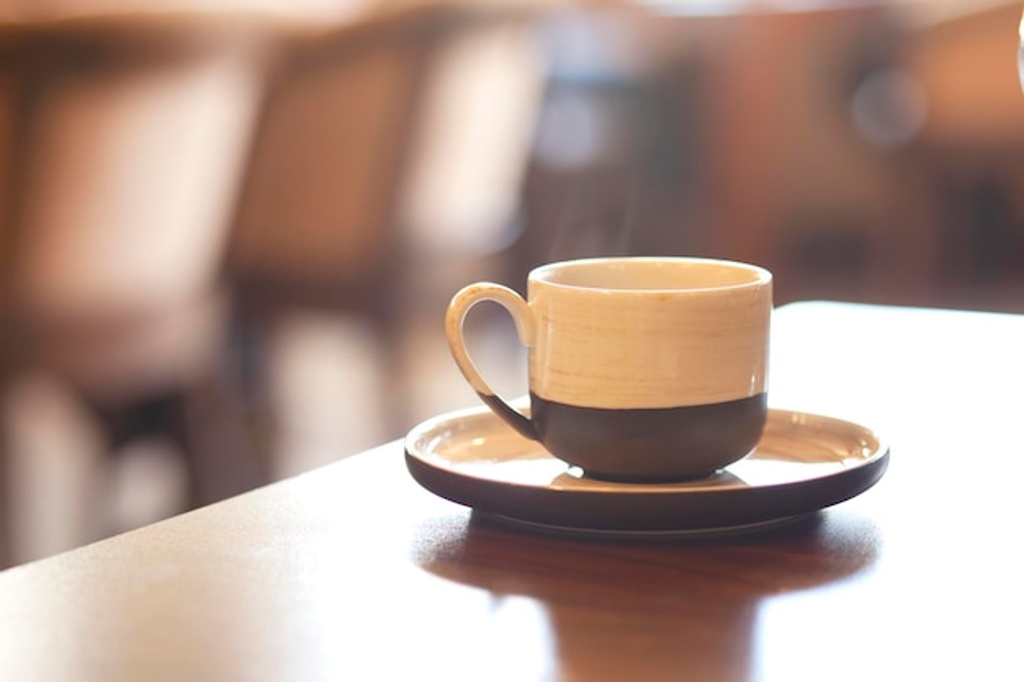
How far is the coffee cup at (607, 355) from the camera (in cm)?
88.3
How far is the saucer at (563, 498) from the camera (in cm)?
87.2
